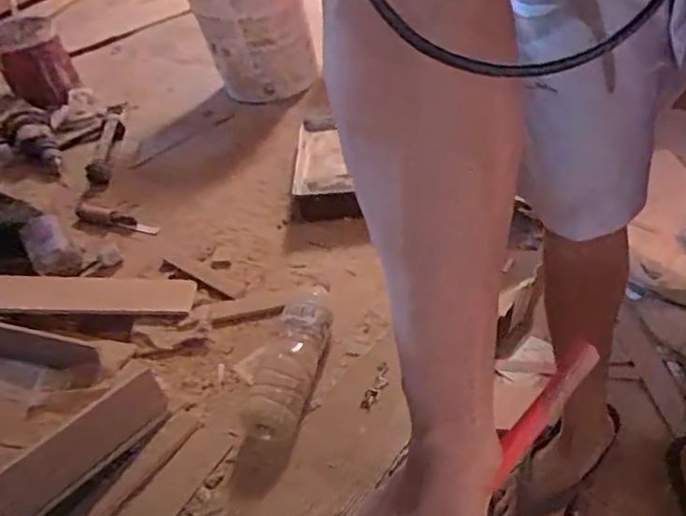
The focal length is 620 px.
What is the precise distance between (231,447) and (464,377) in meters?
0.737

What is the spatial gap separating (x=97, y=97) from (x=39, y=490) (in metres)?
1.316

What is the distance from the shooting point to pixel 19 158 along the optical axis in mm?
1686

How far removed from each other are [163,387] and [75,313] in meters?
0.292

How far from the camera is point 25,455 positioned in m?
0.901

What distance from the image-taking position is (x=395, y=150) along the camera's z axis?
11.86 inches

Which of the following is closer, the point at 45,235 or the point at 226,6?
the point at 45,235

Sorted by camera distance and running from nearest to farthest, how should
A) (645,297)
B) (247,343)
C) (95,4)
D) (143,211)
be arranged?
(645,297) < (247,343) < (143,211) < (95,4)

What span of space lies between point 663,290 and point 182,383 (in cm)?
84.7

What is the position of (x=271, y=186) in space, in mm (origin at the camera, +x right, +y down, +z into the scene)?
(-150, -155, 1503)

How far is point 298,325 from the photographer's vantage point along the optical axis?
1075 mm

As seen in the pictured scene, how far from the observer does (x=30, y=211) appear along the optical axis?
4.805 feet

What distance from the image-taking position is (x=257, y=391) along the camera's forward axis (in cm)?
103.9

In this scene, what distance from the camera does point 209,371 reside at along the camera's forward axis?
1125mm

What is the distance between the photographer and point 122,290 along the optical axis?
131.1 centimetres

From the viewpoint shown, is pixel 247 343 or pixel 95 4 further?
pixel 95 4

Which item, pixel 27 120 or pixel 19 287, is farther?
pixel 27 120

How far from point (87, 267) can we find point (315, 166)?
514 mm

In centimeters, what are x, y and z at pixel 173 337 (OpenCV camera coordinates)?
(-29.8, 15.1, 118.7)

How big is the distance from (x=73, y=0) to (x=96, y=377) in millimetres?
1704

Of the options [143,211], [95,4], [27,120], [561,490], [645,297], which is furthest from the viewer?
[95,4]

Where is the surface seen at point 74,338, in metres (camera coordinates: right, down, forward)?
(-0.459, 0.152, 1.182)

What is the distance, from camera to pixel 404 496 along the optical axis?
0.354 metres
